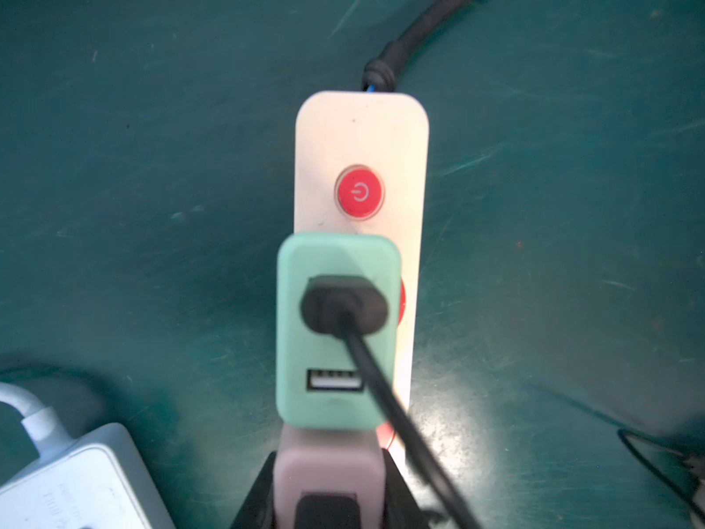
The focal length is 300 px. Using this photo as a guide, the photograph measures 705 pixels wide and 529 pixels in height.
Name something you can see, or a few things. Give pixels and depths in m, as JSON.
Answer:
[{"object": "mint-green charger block", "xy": [304, 338], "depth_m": 0.063}, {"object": "pale pink square charger block", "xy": [325, 475], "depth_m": 0.064}]

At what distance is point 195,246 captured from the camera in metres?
0.127

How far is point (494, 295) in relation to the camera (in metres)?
0.142

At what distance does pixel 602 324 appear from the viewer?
0.485 ft

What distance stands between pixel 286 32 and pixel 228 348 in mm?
128

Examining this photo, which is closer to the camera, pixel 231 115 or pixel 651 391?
pixel 231 115

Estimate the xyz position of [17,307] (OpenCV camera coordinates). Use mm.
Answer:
(-154, 18, 122)

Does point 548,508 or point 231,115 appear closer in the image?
point 231,115

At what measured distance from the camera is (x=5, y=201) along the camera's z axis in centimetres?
11.9

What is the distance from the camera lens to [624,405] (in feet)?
0.498

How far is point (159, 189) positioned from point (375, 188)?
9.3cm

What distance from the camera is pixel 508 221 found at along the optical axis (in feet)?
0.460

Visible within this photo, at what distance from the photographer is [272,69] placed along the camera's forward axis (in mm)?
126

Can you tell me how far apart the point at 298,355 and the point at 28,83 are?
16.1cm

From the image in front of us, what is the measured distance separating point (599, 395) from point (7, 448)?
0.960ft

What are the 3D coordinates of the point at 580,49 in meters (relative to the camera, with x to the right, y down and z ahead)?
(0.093, -0.082, 0.138)

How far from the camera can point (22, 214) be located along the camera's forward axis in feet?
0.394

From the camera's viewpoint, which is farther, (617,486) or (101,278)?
(617,486)
